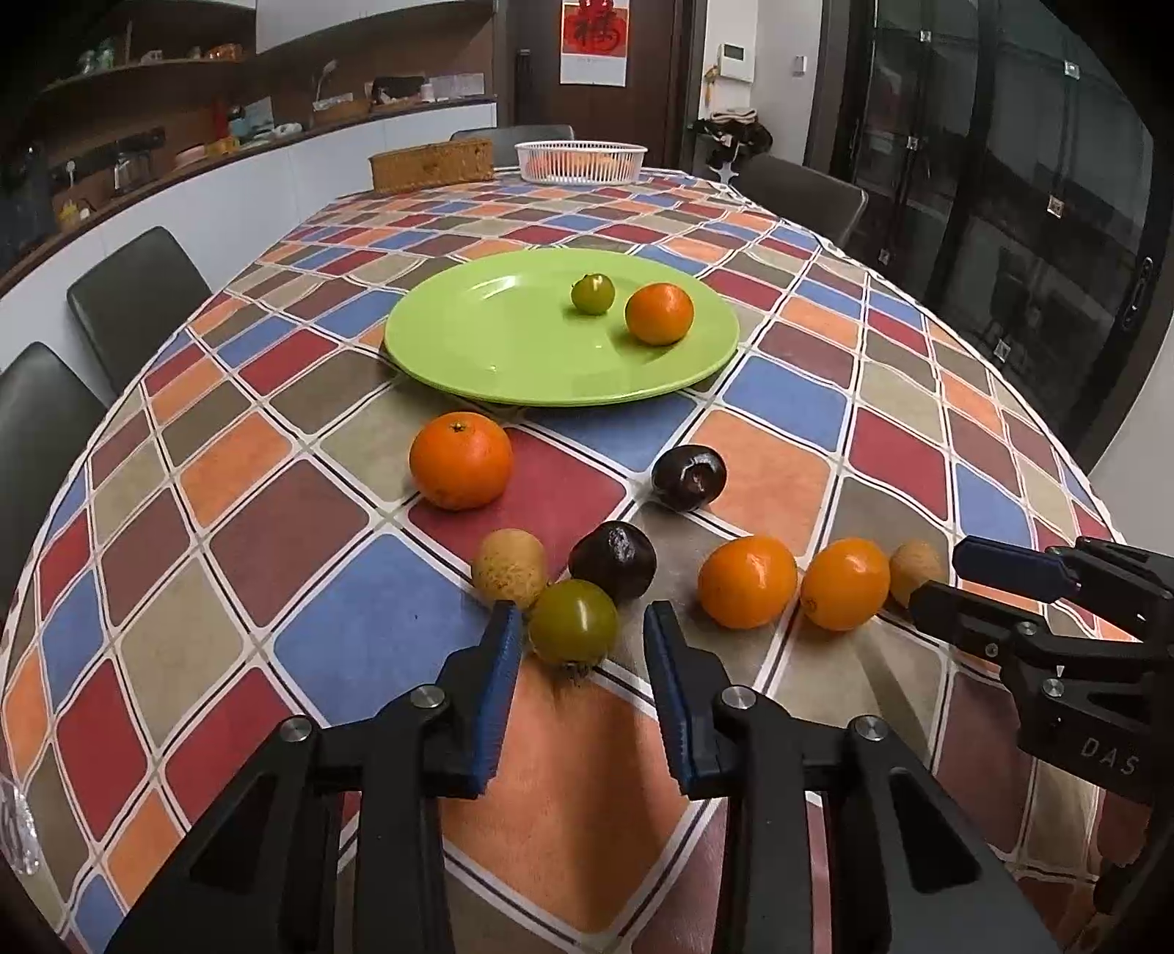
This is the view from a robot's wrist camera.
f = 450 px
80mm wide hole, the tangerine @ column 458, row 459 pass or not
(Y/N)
Y.
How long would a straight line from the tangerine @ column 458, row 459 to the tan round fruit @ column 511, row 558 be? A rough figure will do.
Approx. 45mm.
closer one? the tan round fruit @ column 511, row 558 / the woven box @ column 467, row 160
The tan round fruit.
